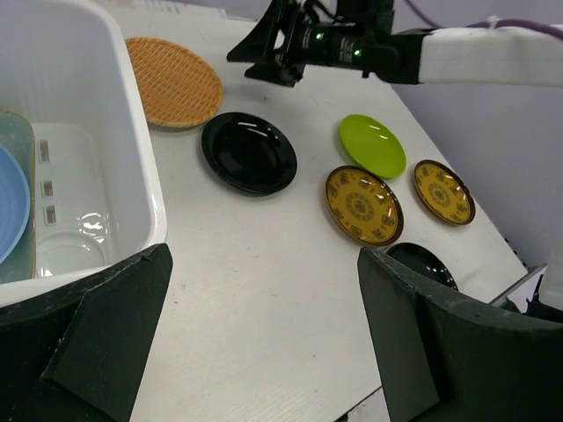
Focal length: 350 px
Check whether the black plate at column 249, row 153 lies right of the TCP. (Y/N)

N

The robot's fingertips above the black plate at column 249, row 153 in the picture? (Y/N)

N

